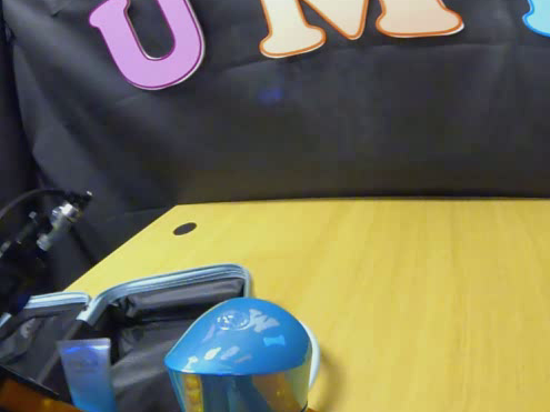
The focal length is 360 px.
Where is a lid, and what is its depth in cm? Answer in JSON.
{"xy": [246, 340], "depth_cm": 9.5}
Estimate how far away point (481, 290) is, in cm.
39.0
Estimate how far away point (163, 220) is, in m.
0.91
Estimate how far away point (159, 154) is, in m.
0.85
